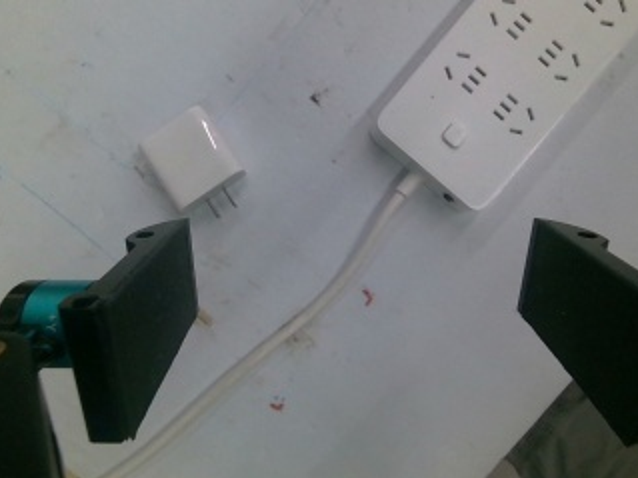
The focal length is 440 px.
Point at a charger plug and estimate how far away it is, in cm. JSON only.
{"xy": [193, 157], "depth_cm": 27.2}
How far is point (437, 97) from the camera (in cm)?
25.8
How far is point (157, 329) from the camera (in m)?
0.086
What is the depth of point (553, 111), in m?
0.259
